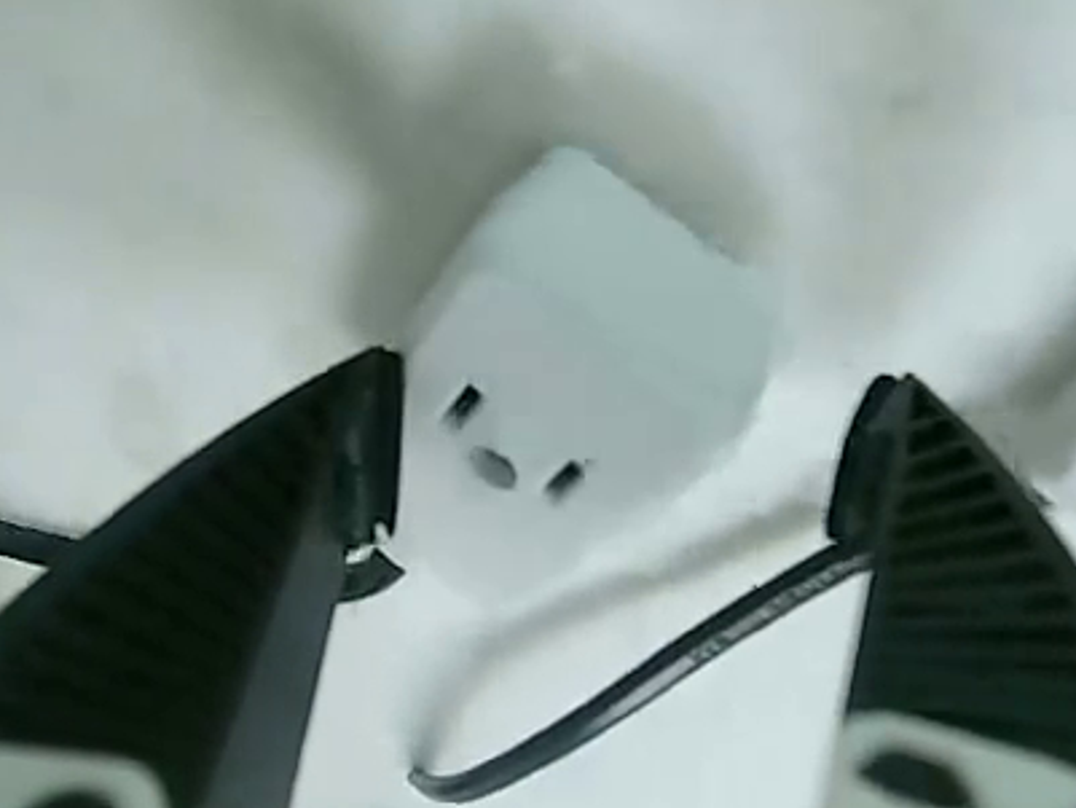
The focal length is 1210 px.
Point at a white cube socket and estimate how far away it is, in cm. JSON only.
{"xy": [591, 344], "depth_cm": 11.3}
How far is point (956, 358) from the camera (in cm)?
12.8
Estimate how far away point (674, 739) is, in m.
0.196
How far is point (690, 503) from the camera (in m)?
0.155
